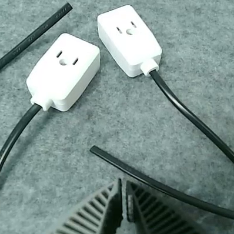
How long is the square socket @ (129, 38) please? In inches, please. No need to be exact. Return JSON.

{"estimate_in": 2}

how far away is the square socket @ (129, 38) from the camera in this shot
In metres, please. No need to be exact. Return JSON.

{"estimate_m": 0.18}

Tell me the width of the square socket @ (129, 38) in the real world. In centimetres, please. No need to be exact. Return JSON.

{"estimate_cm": 3}

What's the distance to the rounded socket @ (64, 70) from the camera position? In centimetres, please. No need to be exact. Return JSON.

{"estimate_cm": 17}

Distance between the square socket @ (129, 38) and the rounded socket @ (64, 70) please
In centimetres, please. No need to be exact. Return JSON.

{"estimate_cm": 5}

